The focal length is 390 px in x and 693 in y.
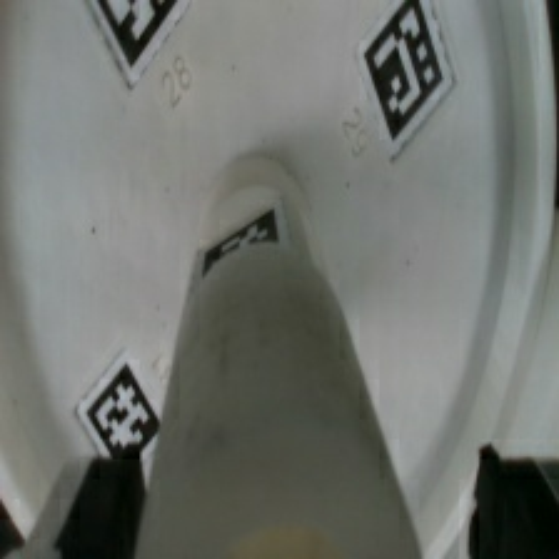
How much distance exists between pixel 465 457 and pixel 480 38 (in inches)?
3.57

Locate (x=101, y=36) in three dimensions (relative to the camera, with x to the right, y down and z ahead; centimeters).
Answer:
(-5.7, -4.2, 12.4)

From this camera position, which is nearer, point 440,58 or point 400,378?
point 440,58

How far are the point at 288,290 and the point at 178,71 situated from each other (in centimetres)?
7.7

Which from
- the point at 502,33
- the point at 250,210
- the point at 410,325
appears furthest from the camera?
the point at 410,325

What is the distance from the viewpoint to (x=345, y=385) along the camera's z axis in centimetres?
6.1

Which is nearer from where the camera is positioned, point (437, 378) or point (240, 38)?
point (240, 38)

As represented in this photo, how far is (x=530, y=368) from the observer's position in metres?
0.146

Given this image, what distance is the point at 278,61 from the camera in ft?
0.426

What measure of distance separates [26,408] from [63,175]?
0.174ft

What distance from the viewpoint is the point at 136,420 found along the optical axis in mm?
152

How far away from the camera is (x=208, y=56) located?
0.128 metres

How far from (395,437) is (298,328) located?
0.114m

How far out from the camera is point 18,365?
142 millimetres

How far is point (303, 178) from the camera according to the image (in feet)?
0.454

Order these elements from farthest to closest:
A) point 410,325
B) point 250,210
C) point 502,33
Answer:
point 410,325
point 502,33
point 250,210

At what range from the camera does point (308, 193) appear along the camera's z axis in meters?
0.140

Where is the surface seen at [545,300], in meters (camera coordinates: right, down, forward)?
(0.095, 0.005, 0.143)

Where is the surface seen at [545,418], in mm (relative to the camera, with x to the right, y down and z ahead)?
(95, 29, 143)

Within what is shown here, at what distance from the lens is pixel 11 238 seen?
0.133 meters

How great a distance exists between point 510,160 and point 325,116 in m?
0.067

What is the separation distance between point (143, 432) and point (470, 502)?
0.426 feet

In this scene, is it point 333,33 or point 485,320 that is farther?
point 485,320
